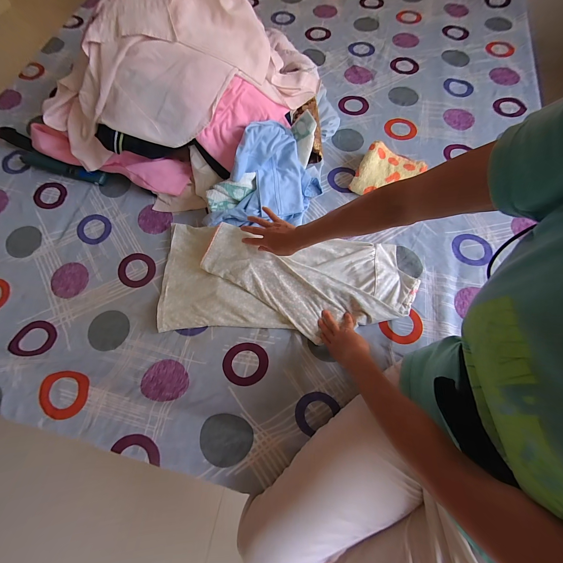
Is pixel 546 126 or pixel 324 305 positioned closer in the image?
pixel 546 126

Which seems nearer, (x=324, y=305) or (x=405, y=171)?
(x=324, y=305)

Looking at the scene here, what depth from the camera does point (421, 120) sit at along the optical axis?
2.526 feet

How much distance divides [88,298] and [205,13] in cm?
65.8

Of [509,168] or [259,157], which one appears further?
[259,157]

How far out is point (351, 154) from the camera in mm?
734

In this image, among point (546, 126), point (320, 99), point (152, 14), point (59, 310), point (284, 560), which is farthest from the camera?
point (320, 99)

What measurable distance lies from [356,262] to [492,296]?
382mm

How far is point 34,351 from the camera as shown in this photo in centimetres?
54.5

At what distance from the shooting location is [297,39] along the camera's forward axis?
90.2cm

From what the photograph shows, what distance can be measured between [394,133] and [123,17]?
2.333ft

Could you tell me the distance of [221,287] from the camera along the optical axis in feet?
1.949

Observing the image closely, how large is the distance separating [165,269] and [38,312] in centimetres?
31.2

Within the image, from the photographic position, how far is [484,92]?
2.610 ft

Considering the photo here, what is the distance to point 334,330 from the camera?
1.747 ft

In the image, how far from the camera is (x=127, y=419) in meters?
0.469

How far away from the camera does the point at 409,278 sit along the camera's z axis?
0.583 metres

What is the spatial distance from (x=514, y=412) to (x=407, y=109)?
912 mm

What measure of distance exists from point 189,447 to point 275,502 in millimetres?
178

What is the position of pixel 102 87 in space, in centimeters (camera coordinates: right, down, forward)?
(-38.8, -41.9, 54.1)

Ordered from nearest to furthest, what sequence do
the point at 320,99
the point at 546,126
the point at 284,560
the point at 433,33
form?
the point at 546,126 → the point at 284,560 → the point at 320,99 → the point at 433,33

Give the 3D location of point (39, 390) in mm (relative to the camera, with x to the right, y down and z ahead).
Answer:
(-468, 211, 483)

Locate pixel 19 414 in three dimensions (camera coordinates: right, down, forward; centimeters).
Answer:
(-50.0, 25.4, 47.6)
